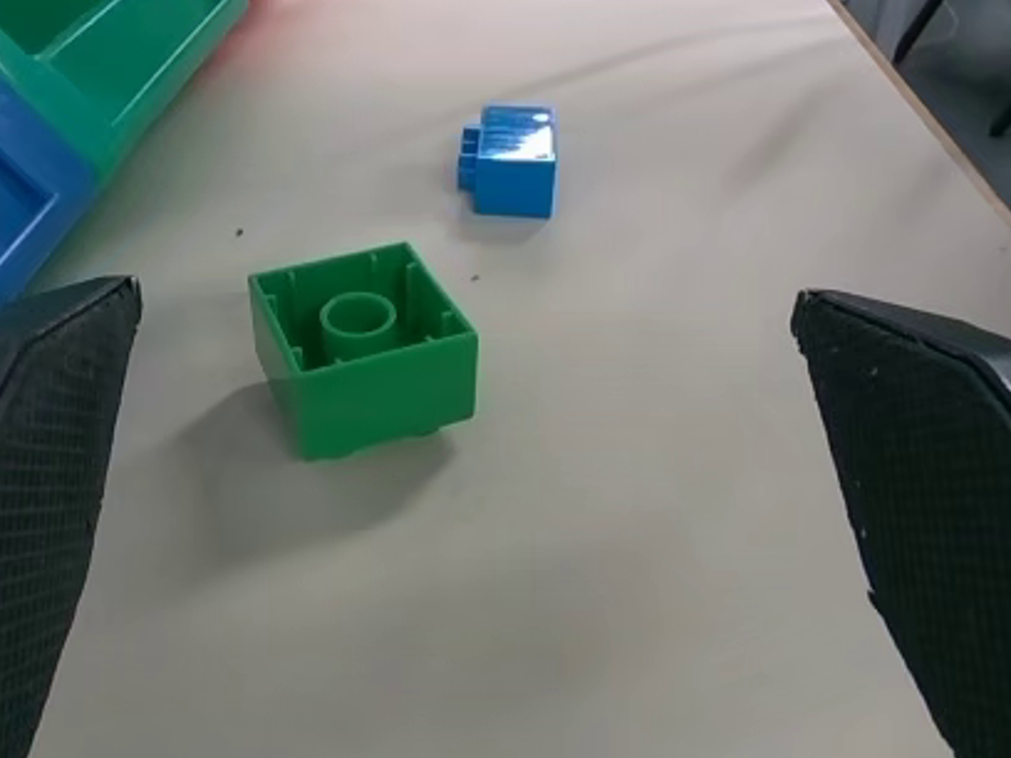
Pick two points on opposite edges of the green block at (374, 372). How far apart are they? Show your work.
Real size ≈ 3.6 cm
Endpoints: (345, 255), (391, 440)
Apparent size = sqrt((391 - 345)^2 + (440 - 255)^2) = 191 px
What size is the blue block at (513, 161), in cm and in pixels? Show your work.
Real size ≈ 2.4 cm
Endpoints: (459, 161), (556, 161)
Apparent size = 556 - 459 = 97 px
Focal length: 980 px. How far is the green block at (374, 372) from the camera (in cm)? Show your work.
Depth = focal length * real size / apparent size = 980 * 3.6 / 191 = 18.5 cm
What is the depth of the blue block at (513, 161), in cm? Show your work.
Depth = focal length * real size / apparent size = 980 * 2.4 / 97 = 24.2 cm
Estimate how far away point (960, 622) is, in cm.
7.3
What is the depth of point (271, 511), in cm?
16.3
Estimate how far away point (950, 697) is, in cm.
7.4
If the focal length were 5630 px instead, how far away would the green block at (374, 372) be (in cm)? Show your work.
Depth = focal length * real size / apparent size = 5630 * 3.6 / 191 = 106.1 cm
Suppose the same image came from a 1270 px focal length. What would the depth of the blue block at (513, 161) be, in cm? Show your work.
Depth = focal length * real size / apparent size = 1270 * 2.4 / 97 = 31.4 cm
